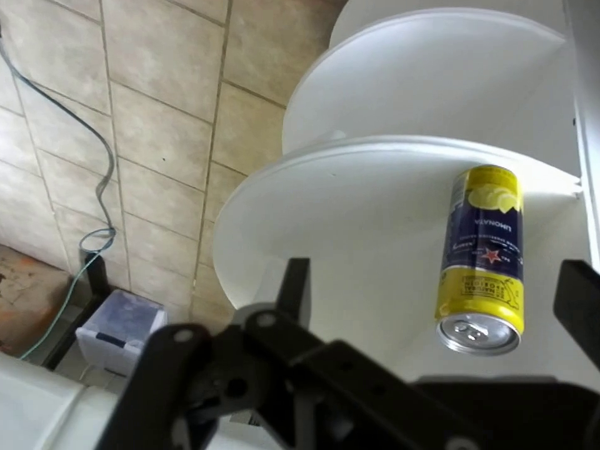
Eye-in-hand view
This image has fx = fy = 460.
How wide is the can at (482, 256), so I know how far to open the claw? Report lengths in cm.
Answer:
Just about 5 cm.
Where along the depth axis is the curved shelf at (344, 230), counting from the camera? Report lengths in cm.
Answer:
Depth: 49 cm.
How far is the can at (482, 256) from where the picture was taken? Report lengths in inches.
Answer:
It's about 12 in away.
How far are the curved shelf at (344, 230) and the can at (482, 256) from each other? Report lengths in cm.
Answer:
Straight line: 20 cm.
